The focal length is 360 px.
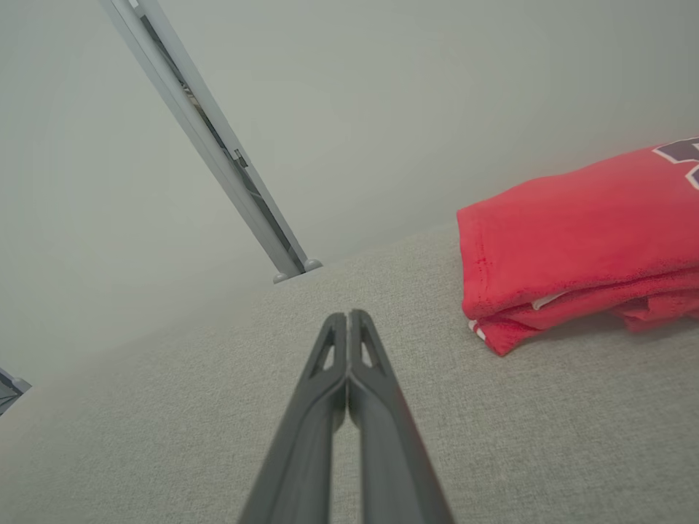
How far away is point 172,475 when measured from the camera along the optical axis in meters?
0.264

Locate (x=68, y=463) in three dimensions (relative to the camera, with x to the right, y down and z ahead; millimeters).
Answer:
(-276, 198, 339)

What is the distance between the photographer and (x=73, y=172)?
2.186 feet

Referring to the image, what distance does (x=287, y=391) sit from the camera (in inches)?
11.17

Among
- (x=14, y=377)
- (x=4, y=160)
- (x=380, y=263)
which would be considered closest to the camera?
(x=380, y=263)

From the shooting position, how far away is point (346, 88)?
583mm

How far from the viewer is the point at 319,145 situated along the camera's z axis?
0.638 m

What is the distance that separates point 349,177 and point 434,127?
17.0cm

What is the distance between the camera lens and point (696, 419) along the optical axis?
0.522ft

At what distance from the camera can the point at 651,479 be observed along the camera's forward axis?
15.0 cm

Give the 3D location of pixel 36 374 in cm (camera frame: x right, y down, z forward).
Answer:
(-91.9, 33.1, 101.5)

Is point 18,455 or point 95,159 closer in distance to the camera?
point 18,455

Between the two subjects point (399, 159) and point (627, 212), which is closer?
point (627, 212)

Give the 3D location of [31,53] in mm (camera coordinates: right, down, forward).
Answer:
(-515, -339, 549)

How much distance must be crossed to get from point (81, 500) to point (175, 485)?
10.8cm

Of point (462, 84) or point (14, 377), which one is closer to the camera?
point (462, 84)

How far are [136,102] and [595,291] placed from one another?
696mm

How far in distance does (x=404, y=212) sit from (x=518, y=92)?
273 mm

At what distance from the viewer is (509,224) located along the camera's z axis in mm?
266

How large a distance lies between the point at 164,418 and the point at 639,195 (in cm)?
41.3

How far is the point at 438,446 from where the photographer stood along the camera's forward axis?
199mm

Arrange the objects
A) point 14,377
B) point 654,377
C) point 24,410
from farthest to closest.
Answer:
point 14,377 > point 24,410 > point 654,377

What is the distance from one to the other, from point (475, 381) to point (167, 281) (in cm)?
77.2
